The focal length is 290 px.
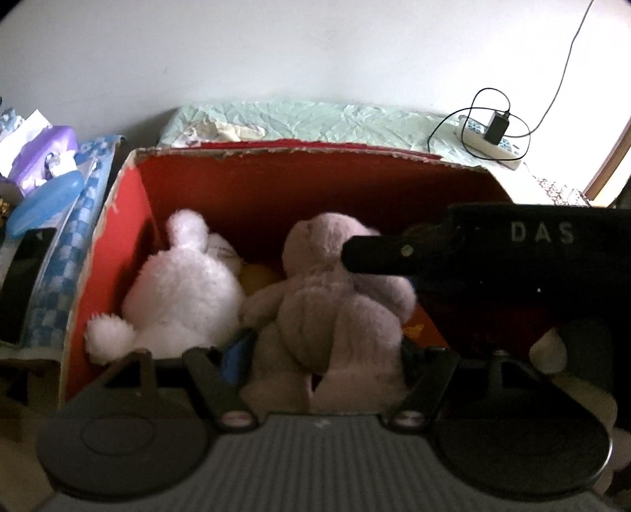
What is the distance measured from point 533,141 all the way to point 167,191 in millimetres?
997

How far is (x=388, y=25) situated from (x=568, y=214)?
0.559m

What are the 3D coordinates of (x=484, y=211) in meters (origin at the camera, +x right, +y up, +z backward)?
(0.049, 0.016, -0.081)

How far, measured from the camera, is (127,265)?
0.493ft

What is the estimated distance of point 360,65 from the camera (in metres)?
0.480

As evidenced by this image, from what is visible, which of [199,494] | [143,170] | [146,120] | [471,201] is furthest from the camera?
[146,120]

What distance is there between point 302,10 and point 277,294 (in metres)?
0.503

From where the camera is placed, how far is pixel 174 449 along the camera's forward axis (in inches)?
1.76

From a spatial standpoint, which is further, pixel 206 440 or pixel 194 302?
pixel 194 302

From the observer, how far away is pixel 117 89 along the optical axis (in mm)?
381

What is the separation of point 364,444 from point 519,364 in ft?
0.207

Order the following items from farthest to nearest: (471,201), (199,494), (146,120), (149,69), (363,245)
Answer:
(146,120) → (149,69) → (471,201) → (363,245) → (199,494)

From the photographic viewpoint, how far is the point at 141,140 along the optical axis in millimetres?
484

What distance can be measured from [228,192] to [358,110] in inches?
17.28

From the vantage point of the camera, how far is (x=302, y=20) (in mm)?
385

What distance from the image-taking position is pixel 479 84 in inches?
21.21

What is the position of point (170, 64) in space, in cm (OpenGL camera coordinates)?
(-27.9, 35.7, -38.6)

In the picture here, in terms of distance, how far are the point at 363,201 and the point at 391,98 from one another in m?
0.457

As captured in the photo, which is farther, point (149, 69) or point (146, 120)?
point (146, 120)

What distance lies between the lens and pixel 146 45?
13.33 inches

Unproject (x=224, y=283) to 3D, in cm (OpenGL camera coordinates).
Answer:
(-5.2, -1.1, -14.7)

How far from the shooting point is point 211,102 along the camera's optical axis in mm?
469

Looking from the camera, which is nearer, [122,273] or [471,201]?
[122,273]
